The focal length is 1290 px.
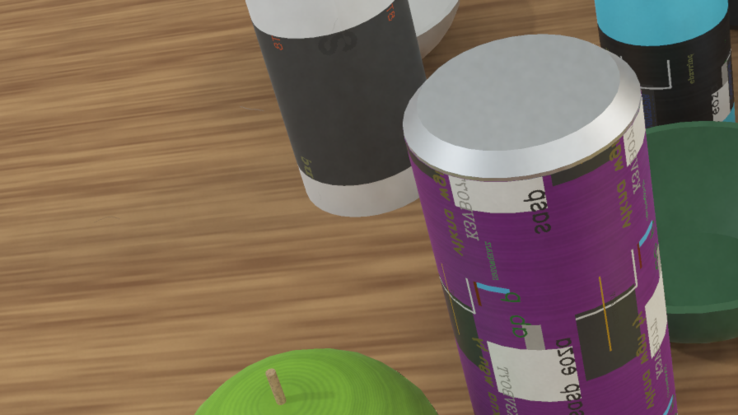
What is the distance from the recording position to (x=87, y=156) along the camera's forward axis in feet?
1.84

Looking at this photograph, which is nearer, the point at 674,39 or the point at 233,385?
the point at 233,385

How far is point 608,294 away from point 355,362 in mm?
73

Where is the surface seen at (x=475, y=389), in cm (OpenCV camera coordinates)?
(2.7, 4.5, 32.4)

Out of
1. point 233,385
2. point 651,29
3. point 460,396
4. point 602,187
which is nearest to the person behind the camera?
point 602,187

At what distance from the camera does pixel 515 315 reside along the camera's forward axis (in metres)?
0.29

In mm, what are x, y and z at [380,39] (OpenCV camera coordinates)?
(4, -58, 444)

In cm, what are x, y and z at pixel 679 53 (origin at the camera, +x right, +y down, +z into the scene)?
(10.4, -5.2, 43.3)

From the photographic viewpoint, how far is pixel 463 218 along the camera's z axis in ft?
0.92

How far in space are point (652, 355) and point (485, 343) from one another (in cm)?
4.2

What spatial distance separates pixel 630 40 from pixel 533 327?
172mm

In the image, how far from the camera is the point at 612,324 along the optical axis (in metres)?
0.30

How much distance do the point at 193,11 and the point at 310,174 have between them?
0.643 ft

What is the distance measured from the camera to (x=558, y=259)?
28.0 centimetres

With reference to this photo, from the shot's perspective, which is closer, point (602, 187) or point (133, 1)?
point (602, 187)

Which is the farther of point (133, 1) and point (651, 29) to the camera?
point (133, 1)

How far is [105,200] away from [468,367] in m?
0.25

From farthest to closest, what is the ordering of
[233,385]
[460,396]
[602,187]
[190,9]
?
1. [190,9]
2. [460,396]
3. [233,385]
4. [602,187]

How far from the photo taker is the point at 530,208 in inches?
10.70

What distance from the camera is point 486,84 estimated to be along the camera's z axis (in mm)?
289

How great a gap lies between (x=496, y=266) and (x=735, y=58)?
26.5cm

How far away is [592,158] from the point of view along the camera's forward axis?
268mm

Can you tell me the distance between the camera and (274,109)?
557 millimetres
